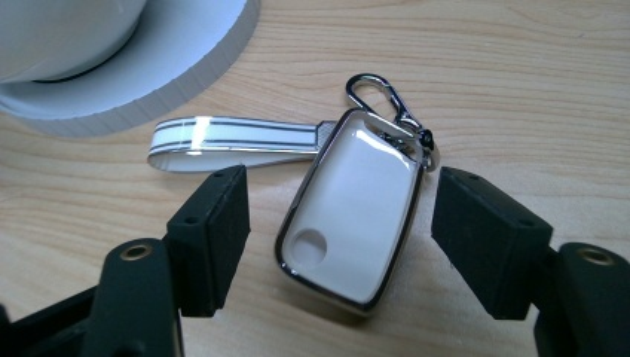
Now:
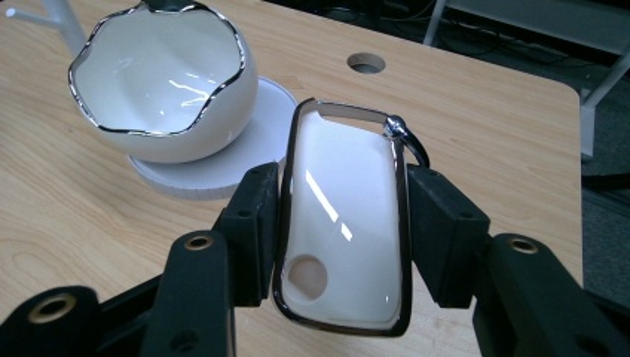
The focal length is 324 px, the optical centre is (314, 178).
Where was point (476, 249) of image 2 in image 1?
on the gripper
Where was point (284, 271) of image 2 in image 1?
on the gripper
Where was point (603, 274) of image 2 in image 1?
out of view
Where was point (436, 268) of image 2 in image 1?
on the gripper
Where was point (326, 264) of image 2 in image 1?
moved
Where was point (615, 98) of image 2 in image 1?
out of view
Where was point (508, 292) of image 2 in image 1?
on the gripper
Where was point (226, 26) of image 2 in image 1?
out of view
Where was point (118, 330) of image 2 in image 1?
on the gripper
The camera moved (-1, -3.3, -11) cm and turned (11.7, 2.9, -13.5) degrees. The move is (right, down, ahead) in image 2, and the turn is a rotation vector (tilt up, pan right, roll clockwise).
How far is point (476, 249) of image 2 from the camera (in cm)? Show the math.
Match in image 1: it moves with the camera, so can't triangulate
Depth by eye ≈ 7.3 cm
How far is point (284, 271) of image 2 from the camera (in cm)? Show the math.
Match in image 1: it moves with the camera, so can't triangulate
Depth by eye ≈ 8.8 cm
